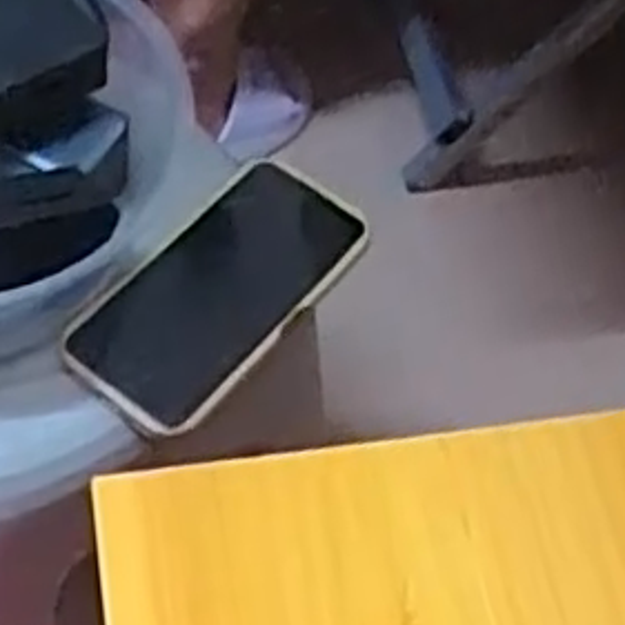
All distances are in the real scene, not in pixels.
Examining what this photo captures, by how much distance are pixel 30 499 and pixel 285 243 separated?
0.181 metres

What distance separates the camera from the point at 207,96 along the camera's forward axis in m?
1.037

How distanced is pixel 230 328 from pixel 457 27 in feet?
1.806

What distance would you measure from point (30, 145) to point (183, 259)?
0.097 meters

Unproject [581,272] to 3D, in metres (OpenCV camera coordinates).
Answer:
(0.239, -0.037, 1.165)

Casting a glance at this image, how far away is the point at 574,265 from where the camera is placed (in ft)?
3.815

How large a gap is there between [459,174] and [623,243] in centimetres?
16.3

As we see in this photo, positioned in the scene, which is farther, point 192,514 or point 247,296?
point 247,296

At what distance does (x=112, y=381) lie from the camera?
0.625 metres

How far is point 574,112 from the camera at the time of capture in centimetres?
106.4

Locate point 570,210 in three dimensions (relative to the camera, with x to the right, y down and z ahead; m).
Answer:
(0.225, -0.090, 1.134)

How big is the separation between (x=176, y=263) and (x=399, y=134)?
1.622 ft

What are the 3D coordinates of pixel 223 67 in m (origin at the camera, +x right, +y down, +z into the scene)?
(-0.072, -0.198, 1.030)

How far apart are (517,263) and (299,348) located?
54.0 centimetres

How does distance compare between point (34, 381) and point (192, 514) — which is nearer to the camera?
point (192, 514)

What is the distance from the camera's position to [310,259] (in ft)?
2.189

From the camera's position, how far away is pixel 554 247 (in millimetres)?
1154

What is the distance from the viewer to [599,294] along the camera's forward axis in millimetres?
1176

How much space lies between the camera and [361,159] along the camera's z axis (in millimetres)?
1119

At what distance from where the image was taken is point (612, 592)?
14.46 inches
